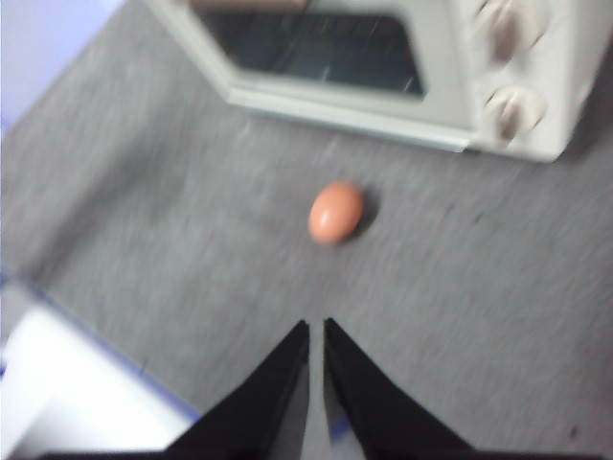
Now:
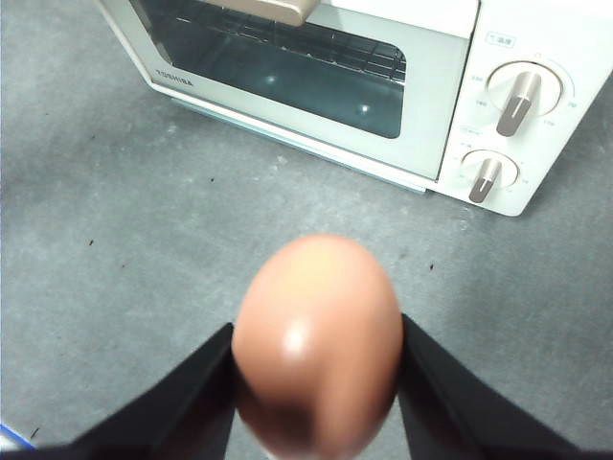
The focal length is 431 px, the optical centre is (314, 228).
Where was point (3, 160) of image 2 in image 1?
[123, 170]
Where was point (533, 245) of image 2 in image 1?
[586, 188]
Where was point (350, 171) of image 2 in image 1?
[398, 142]
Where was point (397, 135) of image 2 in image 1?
[427, 92]
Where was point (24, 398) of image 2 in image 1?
[133, 346]
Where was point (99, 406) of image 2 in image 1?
[188, 350]
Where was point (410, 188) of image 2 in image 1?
[453, 147]
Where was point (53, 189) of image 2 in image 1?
[158, 187]
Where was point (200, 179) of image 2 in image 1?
[269, 166]
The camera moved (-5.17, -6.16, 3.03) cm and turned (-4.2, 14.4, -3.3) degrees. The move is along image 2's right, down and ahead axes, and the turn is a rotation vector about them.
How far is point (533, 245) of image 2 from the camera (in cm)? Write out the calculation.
In image 1: (586, 188)
Lens distortion: small
With the camera's turn undone = (586, 188) rotated by (4.2, -14.4, 3.3) degrees = (457, 173)
Disparity in x = 457 − 533 = -76 px
Pixels from centre = 457 − 314 = 143 px
Depth = (focal length × move right − pixels from centre × move ahead) / disparity = (431 × (-5.17) − 143 × 3.03) / (-76) = (-2228.27 − 433.29) / (-76) = -2661.56 / (-76) = 35.0 cm
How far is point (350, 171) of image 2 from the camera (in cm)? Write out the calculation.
In image 1: (398, 142)
Lens distortion: small
With the camera's turn undone = (398, 142) rotated by (4.2, -14.4, 3.3) degrees = (295, 112)
Disparity in y = 112 − 171 = -59 px
Pixels from centre = 112 − 228 = -116 px
Depth = (focal length × move down − pixels from centre × move ahead) / disparity = (431 × (-6.16) − (-116) × 3.03) / (-59) = (-2654.96 − (-351.48)) / (-59) = -2303.48 / (-59) = 39.0 cm
